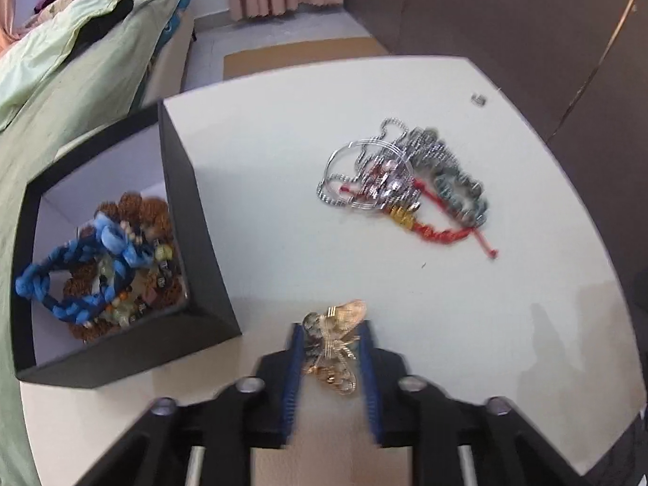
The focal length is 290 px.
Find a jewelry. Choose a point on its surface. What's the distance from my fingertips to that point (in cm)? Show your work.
Where the fingertips would meet: at (331, 331), depth ≈ 13.1 cm
Jewelry: at (330, 332), depth ≈ 12.5 cm
Ahead = object depth - fingertip depth = 12.5 - 13.1 = -0.6 cm
Right of the fingertips ≈ -0.1 cm
Down from the fingertips ≈ -0.1 cm
Total distance = √(ahead² + right² + down²) = √((-0.6)² + (-0.1)² + (-0.1)²) = 0.6 cm
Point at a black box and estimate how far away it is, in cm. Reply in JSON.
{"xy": [141, 154], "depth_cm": 13.3}
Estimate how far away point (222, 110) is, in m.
0.189
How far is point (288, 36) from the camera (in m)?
1.062
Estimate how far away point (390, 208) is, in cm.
15.4
